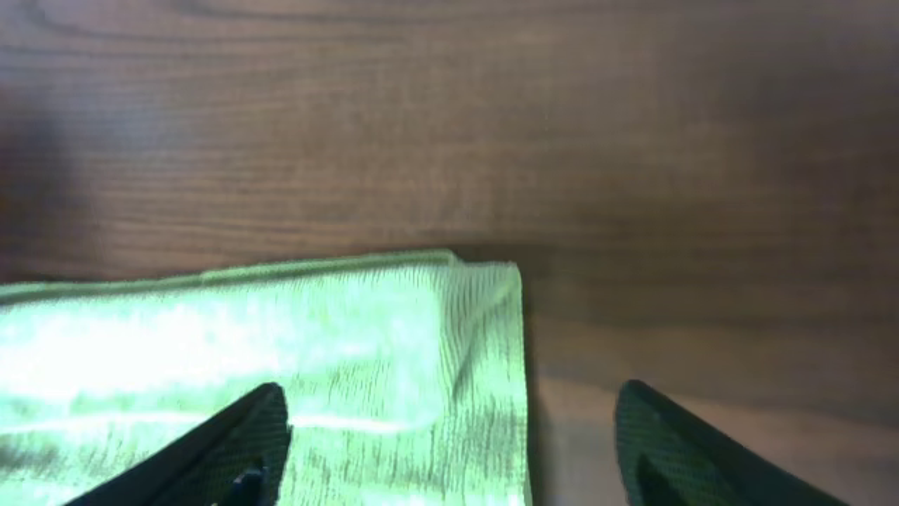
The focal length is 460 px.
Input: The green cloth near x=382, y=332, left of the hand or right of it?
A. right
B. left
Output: B. left
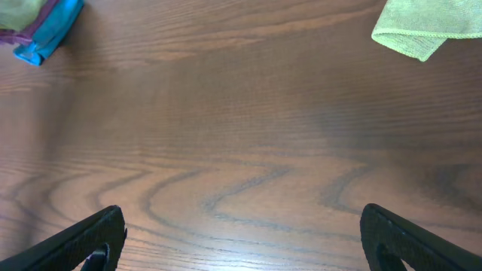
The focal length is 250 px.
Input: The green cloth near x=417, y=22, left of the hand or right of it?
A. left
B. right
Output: B. right
